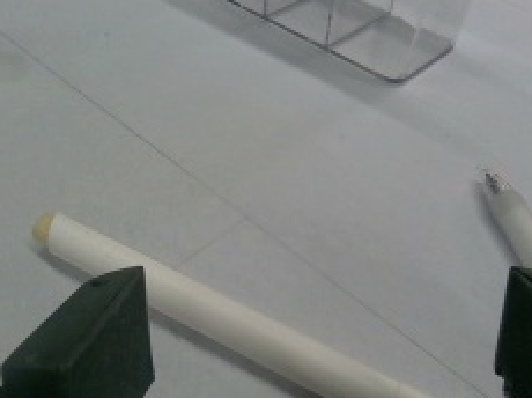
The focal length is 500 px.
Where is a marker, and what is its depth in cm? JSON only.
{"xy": [269, 341], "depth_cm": 14.0}
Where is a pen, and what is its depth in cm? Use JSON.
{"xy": [521, 225], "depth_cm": 17.3}
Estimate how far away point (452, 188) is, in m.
0.195
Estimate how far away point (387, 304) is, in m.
0.160
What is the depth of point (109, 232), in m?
0.171
